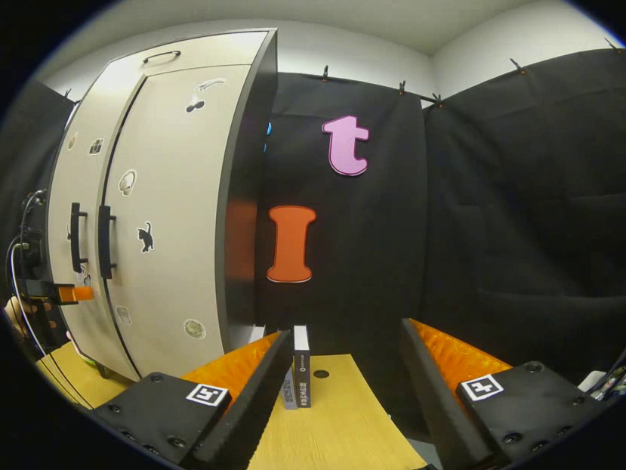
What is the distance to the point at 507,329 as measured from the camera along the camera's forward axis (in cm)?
56.2

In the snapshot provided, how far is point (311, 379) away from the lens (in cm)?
71.0

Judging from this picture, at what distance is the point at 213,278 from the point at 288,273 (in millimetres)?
514

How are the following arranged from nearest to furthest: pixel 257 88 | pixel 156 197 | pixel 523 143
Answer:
pixel 156 197 < pixel 257 88 < pixel 523 143

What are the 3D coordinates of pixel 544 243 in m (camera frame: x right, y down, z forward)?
(0.701, 0.041, 0.482)

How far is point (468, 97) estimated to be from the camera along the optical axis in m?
0.700

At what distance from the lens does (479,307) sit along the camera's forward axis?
0.679 meters

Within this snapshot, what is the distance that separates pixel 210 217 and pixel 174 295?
0.580 ft

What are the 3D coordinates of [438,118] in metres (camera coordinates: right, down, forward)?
(0.563, -0.609, 0.874)

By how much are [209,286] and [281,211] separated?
53.3 cm

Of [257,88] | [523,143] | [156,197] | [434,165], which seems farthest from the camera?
[434,165]

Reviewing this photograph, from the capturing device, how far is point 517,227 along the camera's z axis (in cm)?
57.5

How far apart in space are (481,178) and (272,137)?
81.8cm

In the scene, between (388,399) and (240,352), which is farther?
(388,399)

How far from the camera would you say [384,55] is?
1.218m

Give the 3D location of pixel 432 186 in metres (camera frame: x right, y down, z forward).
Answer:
(0.503, -0.234, 0.912)

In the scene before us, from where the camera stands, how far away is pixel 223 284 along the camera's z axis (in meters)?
0.390

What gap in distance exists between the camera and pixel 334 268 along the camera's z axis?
2.953ft

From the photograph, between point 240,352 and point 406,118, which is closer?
point 240,352

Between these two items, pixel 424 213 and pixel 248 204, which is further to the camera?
pixel 424 213

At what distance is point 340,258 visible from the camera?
900mm

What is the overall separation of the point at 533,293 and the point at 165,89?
1173mm

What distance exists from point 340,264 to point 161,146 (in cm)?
73.6
